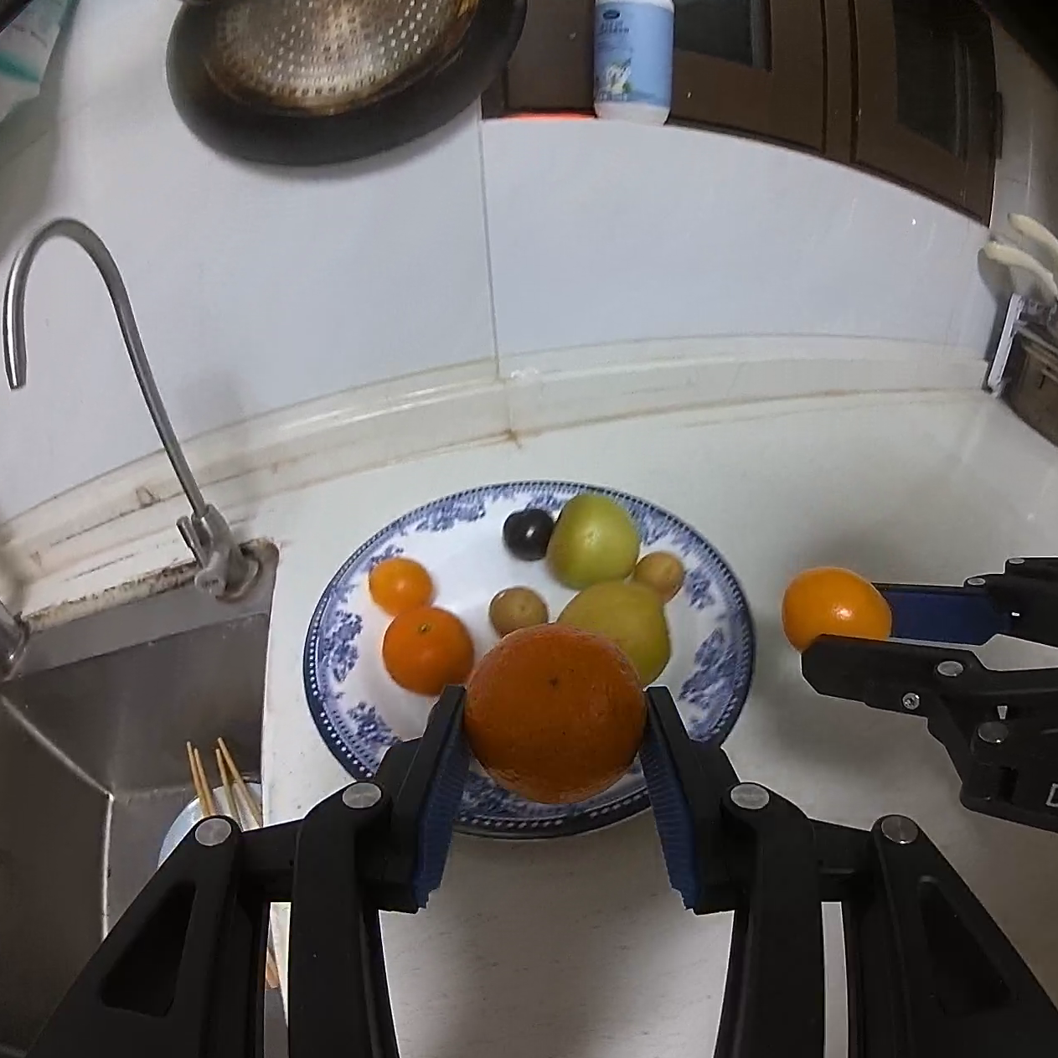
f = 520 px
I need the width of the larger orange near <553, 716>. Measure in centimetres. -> Approx. 3.7 cm
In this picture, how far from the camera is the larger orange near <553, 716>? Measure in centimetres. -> Approx. 9.4 cm
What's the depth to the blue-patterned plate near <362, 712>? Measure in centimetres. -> Approx. 21.0 cm
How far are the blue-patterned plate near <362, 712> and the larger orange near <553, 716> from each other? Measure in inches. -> Approx. 5.8 in
